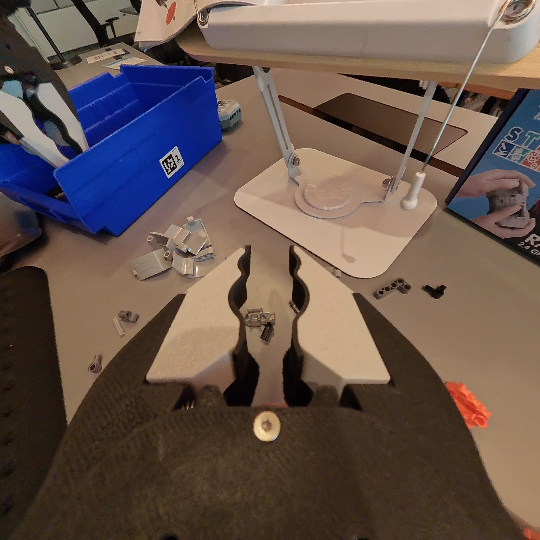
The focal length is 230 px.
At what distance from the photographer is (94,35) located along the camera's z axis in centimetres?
462.0

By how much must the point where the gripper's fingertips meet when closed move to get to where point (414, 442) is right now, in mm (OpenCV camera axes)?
(32, 53, -102)

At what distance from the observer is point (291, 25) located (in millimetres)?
142

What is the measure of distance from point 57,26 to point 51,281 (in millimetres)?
7239

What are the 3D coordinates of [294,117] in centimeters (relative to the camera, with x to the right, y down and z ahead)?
(4.7, -30.1, 44.6)

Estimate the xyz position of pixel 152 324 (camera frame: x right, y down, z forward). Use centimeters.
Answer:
(-4.1, 1.9, 7.9)

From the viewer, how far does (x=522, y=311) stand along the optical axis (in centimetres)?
19.6

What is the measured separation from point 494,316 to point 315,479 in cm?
24.2

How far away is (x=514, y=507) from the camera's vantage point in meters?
0.135

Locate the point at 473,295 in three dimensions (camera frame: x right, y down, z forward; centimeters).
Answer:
(18.8, 2.4, 20.9)

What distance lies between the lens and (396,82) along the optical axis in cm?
119.1

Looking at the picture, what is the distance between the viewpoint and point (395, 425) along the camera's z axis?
0.054 m

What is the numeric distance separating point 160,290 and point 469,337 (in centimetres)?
29.9

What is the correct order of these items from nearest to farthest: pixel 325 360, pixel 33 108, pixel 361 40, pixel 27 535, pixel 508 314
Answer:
pixel 27 535 < pixel 325 360 < pixel 361 40 < pixel 508 314 < pixel 33 108

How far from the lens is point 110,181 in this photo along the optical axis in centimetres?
26.9

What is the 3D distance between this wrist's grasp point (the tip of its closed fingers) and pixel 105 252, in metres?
0.258

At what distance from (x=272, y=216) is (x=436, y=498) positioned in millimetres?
278

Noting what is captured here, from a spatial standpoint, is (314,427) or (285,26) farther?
(285,26)

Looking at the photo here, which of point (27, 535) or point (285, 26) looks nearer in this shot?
point (27, 535)

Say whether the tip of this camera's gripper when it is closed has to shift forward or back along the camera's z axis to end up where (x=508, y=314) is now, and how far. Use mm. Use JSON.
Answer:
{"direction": "forward", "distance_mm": 43}

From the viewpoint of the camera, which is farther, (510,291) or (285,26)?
(510,291)

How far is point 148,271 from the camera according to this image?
0.846 ft

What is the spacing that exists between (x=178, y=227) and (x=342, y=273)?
0.204 m

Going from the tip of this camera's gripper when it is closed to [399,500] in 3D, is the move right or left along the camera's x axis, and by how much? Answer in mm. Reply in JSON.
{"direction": "right", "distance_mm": 22}

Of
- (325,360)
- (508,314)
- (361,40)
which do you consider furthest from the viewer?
(508,314)

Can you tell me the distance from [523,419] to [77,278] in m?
0.437

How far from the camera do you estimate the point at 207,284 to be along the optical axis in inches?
3.87
